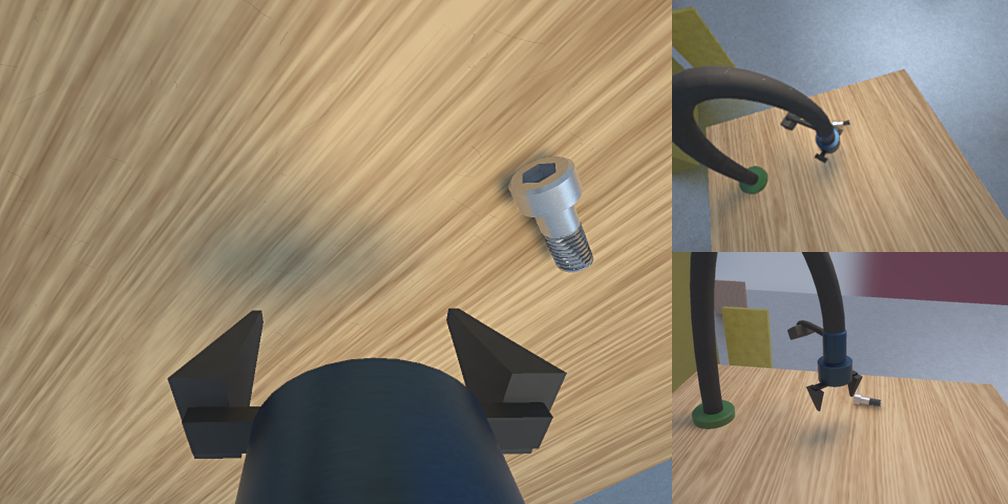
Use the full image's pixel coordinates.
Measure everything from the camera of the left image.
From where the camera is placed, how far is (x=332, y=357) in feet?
0.839

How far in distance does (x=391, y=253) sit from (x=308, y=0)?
0.451 feet

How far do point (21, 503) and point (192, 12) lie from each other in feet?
1.525

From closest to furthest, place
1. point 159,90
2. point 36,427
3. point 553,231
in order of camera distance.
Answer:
1. point 159,90
2. point 553,231
3. point 36,427

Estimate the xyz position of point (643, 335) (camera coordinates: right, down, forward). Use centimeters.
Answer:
(24.0, 6.5, 26.3)

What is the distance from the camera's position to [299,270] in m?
0.216

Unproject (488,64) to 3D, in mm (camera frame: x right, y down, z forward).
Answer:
(74, -91, 164)

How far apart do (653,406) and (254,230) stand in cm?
38.9

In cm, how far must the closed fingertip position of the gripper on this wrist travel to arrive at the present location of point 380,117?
10.1

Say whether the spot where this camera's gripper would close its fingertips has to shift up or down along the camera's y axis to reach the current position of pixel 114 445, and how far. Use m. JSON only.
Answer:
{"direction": "down", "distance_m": 0.139}

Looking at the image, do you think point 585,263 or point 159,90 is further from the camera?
point 585,263

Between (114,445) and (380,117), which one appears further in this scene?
(114,445)

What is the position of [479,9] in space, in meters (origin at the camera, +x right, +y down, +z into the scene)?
(0.065, -0.110, 0.153)

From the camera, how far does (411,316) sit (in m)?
0.240

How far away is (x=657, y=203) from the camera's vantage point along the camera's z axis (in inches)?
8.15

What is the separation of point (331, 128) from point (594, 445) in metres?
0.401

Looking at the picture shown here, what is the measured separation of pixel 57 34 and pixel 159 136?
2.15 inches

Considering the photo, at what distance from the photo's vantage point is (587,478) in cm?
36.9

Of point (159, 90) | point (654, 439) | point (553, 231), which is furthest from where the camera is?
point (654, 439)

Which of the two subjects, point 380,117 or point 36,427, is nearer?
point 380,117

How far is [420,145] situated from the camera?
7.13 inches

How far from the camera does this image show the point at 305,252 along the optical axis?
0.687ft

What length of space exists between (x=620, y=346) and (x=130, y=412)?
398 mm

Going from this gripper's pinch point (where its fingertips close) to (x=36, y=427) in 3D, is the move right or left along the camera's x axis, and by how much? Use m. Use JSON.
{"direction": "left", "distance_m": 0.254}

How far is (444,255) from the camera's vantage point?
216 millimetres

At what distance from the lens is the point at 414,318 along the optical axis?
241mm

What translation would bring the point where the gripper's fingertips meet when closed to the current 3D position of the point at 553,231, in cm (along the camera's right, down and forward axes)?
(11.2, -4.0, 3.3)
